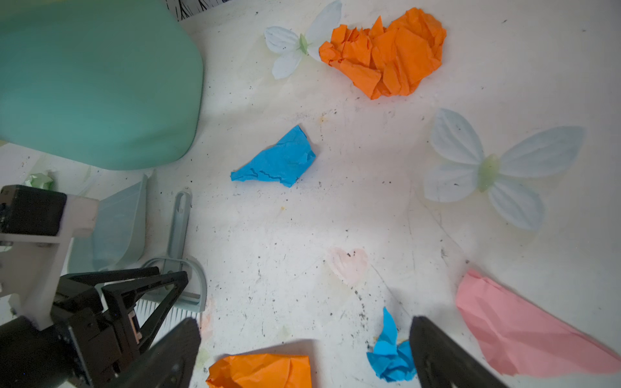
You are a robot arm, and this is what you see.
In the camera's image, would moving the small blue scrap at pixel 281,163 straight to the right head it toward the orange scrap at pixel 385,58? yes
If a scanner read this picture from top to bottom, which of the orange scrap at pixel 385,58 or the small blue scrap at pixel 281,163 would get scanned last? the small blue scrap
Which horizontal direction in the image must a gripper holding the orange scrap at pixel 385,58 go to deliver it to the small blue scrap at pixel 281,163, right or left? left
